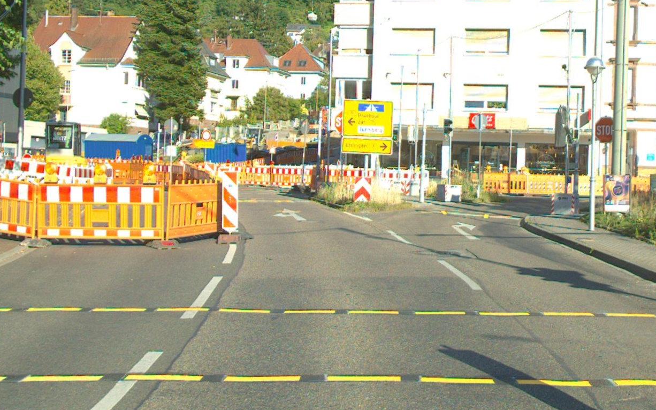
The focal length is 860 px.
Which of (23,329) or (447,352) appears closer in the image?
(447,352)

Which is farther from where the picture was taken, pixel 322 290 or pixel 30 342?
pixel 322 290

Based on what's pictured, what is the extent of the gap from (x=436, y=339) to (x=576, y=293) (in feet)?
10.9

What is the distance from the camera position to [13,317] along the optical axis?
8739mm

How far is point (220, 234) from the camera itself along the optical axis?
56.1 ft

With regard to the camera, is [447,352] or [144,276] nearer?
[447,352]

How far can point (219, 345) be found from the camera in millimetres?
7342

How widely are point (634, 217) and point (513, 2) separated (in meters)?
29.9

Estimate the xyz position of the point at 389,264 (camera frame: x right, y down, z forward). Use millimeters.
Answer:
(922, 851, 12938)

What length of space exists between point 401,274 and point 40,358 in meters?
5.72

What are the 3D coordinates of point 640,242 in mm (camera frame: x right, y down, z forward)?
(5940, 691, 16080)

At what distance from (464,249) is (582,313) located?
21.2 ft

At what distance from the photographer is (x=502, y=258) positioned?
13.9 m

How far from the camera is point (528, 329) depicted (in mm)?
7963

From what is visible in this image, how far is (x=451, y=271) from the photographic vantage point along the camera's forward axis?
1215cm

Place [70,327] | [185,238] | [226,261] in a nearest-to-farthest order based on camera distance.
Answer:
[70,327]
[226,261]
[185,238]

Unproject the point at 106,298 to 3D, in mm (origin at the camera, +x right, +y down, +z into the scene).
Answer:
(-2458, 987, 9920)

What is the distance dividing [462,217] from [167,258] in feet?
39.8

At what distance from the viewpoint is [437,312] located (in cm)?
892

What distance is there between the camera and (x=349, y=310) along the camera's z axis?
894 centimetres

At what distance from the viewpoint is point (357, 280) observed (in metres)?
11.0

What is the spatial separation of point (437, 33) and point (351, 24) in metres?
5.25

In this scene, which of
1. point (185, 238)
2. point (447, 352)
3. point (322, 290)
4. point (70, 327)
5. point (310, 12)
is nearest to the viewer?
point (447, 352)
